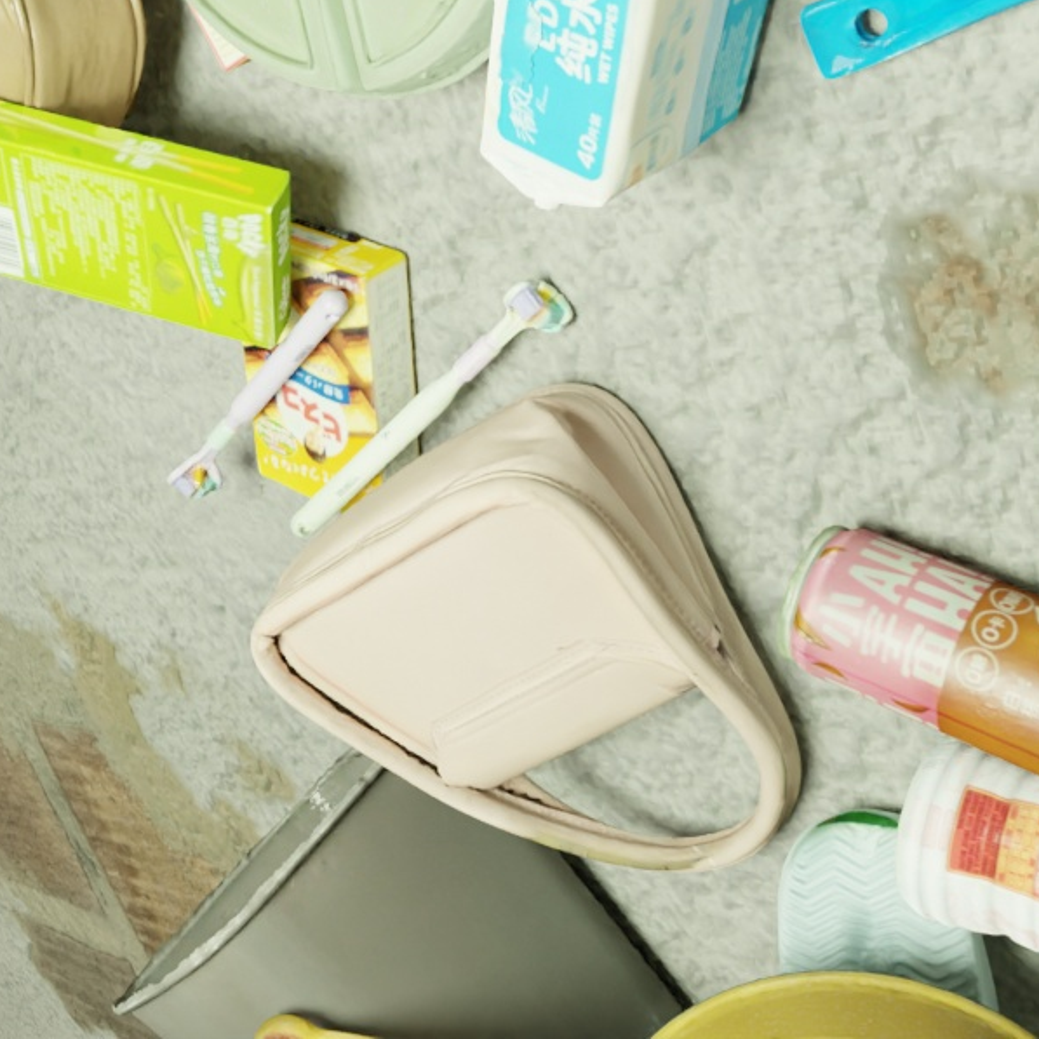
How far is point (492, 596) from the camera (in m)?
0.645
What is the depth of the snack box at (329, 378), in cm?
75.1
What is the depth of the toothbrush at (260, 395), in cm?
75.4
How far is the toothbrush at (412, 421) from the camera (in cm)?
69.9
